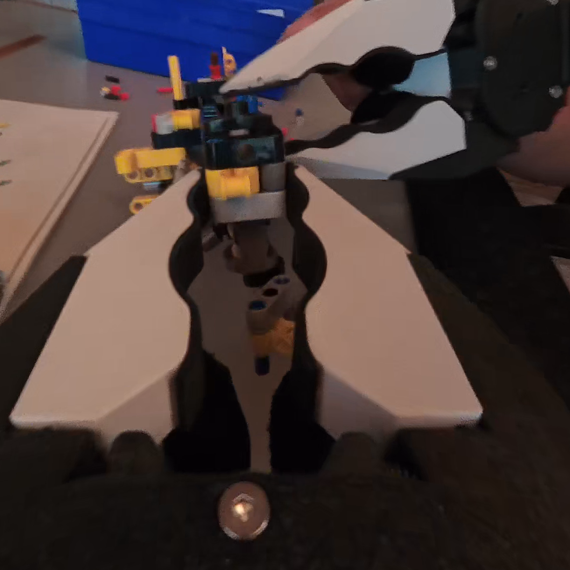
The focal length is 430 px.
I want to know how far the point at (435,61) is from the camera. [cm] 19.0 cm
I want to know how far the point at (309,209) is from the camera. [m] 0.109 m
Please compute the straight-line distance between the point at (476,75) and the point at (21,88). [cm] 45.7 cm
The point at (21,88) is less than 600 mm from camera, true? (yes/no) yes
